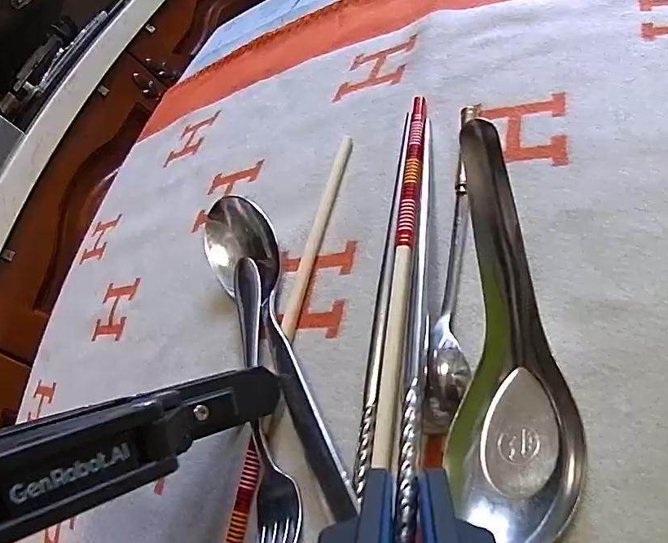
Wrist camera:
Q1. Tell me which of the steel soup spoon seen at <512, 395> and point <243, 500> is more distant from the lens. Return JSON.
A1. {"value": "point <243, 500>"}

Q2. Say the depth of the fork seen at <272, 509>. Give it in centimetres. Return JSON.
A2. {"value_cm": 16.0}

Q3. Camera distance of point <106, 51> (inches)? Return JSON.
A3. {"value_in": 21.5}

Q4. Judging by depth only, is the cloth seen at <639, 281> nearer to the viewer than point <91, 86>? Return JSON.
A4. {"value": true}

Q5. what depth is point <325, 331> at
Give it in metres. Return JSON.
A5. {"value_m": 0.196}

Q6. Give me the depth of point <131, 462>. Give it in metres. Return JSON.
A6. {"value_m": 0.108}

